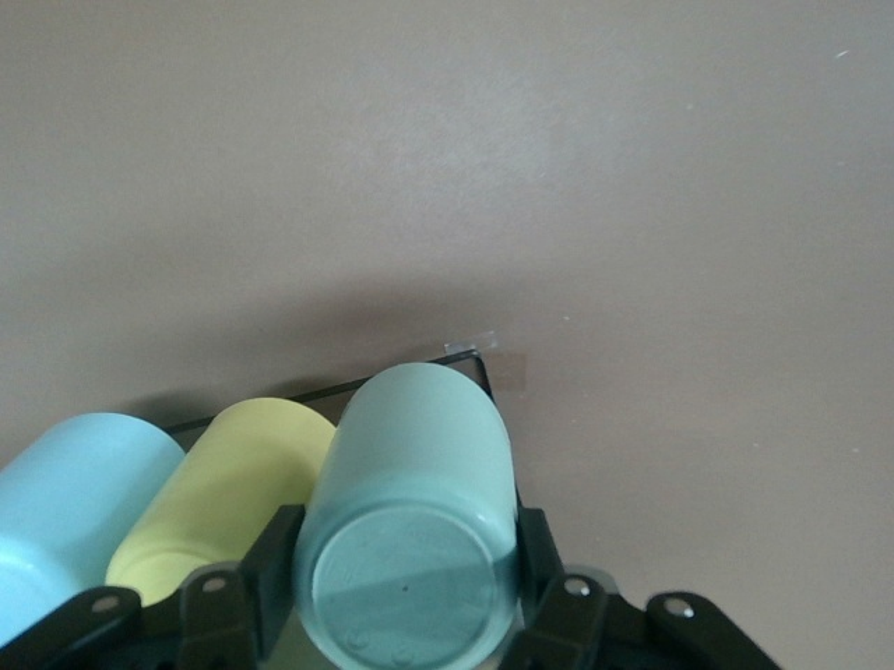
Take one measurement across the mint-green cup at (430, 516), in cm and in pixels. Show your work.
Real size ≈ 5.5 cm
Edge pixels: (306, 516), (516, 516)
Size in pixels = 516 − 306 = 210 px
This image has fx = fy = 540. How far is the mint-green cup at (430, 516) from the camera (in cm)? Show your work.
Distance from the camera = focal length × real size ÷ size in pixels = 540 × 5.5 ÷ 210 = 14.1 cm
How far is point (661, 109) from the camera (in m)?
0.30
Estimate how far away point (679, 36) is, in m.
0.29
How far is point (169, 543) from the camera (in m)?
0.17
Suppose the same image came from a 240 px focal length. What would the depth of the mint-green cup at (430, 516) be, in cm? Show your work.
Distance from the camera = focal length × real size ÷ size in pixels = 240 × 5.5 ÷ 210 = 6.3 cm
